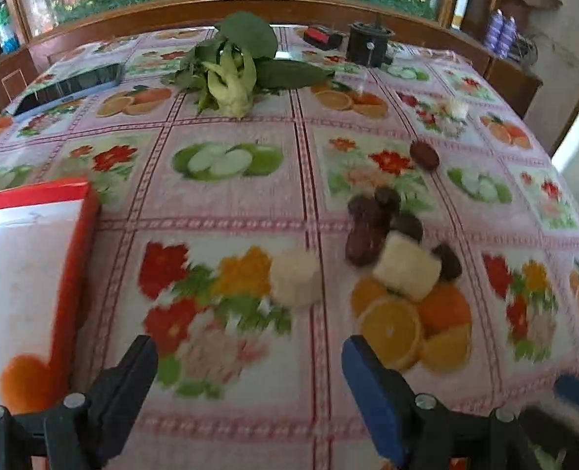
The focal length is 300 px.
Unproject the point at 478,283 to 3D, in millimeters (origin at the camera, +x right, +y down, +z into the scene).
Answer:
(138, 31, 186)

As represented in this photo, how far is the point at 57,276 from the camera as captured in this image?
15.0 cm

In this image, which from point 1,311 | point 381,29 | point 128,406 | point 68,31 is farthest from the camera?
point 68,31

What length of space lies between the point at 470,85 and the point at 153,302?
1.781ft

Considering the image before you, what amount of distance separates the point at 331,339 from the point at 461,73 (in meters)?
0.525

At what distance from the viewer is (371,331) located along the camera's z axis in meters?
0.159

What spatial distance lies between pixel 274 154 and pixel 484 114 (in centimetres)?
33.9

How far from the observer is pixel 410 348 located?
0.155m

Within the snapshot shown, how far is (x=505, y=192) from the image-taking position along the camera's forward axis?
0.252m

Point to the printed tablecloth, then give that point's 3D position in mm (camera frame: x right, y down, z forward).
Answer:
(234, 461), at (-23, 106, 110)

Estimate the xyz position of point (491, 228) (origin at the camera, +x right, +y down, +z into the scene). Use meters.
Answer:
(0.176, -0.009, 0.219)

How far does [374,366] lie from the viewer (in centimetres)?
9.1

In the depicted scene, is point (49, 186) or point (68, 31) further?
point (68, 31)

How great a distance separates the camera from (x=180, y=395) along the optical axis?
126 millimetres

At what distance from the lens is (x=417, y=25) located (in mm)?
950

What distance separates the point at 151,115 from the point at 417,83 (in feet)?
1.167

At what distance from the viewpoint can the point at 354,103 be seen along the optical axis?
0.304 m

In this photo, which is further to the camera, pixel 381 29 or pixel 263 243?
pixel 381 29
